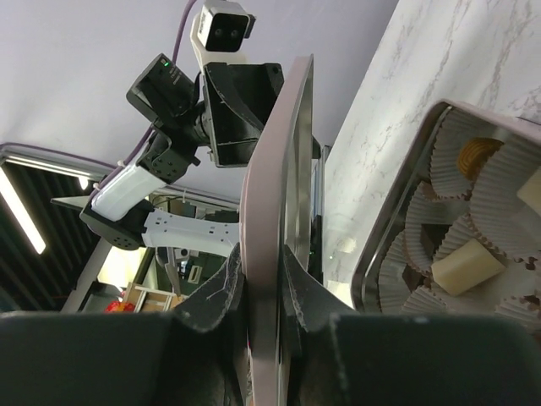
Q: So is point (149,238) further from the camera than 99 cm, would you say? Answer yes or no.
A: No
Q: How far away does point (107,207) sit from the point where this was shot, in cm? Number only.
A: 55.4
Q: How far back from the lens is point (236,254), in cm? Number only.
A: 12.6
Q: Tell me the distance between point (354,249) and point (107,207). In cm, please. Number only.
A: 40.7
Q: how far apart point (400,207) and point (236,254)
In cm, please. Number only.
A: 19.5
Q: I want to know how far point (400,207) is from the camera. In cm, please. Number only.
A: 27.7
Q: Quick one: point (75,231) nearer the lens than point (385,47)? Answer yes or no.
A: No
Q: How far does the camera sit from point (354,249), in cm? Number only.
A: 48.0
